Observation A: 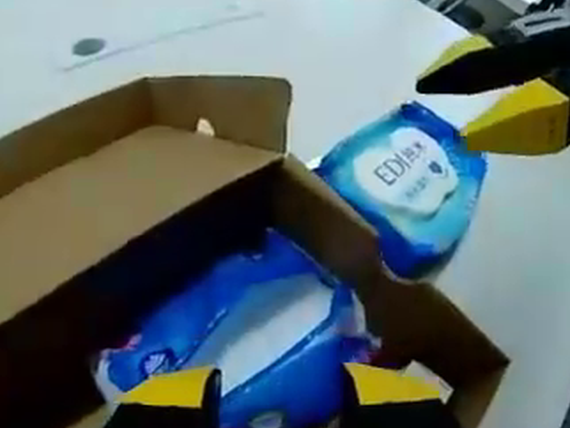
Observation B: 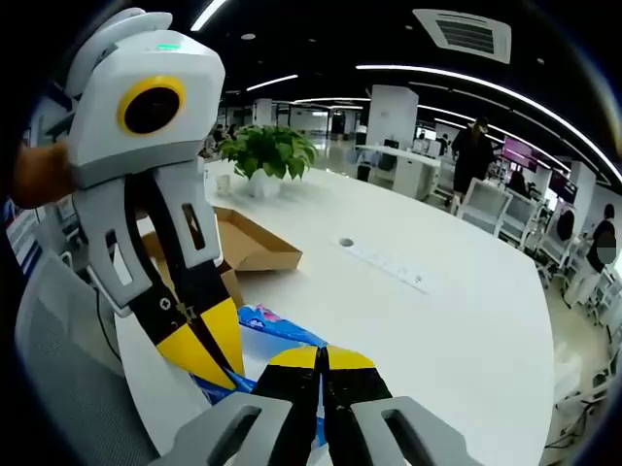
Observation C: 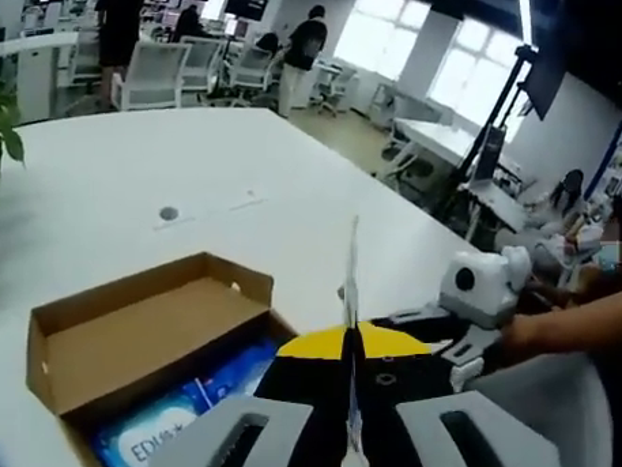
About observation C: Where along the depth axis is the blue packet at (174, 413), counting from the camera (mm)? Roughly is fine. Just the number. 238
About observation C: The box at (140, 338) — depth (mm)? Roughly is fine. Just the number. 275
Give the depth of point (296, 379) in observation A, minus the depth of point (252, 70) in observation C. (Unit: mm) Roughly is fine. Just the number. -2820
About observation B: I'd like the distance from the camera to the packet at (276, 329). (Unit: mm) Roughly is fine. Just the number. 131
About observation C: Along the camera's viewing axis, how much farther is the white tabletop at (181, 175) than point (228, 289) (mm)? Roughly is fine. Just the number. 252
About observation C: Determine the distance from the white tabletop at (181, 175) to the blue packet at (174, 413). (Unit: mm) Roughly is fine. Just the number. 541
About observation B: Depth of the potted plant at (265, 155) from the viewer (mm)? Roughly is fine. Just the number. 660
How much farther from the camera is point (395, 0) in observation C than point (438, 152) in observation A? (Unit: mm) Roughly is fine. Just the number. 3758
